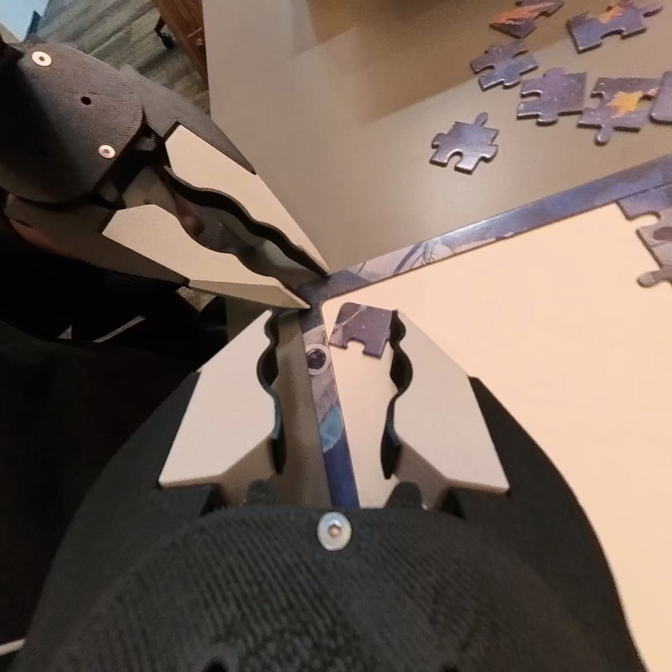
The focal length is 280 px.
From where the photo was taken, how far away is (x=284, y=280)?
186mm

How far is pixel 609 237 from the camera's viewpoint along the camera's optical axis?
0.135m

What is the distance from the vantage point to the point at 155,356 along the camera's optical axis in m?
0.228

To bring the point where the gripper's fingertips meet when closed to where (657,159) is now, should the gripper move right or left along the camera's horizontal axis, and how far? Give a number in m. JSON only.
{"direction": "right", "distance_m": 0.156}

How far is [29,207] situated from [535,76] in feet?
0.898

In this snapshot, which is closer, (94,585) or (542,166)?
(94,585)

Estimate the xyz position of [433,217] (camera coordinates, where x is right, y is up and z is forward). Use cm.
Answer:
(5.7, 6.9, 16.5)

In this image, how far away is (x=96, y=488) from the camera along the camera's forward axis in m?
0.060

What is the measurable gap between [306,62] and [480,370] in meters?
0.283

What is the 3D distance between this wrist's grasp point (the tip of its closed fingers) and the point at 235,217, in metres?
0.077

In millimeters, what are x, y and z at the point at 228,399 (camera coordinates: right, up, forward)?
(-31, -18, 81)

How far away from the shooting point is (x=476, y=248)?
0.500 feet

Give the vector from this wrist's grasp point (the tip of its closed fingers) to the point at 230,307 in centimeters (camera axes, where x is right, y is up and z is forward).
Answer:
(-7.2, 0.5, 4.0)

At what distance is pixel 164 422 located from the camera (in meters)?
0.075

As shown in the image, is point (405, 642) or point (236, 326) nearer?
point (405, 642)

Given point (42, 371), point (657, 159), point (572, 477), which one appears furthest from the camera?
point (42, 371)

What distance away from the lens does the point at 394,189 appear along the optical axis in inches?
7.03

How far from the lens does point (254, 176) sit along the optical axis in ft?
0.492

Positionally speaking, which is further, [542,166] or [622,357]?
[542,166]

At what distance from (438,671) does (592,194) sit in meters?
0.194

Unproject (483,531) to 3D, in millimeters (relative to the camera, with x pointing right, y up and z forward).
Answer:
(28, -37, 54)

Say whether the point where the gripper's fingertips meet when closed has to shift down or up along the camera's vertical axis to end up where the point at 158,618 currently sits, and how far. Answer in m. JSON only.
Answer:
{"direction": "down", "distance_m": 0.055}

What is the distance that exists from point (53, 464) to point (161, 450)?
0.451ft

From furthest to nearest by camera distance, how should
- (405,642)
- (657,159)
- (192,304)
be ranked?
(192,304) → (657,159) → (405,642)

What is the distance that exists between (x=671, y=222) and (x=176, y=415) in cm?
21.4

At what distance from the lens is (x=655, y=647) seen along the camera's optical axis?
96 millimetres

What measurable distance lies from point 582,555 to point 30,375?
0.252 metres
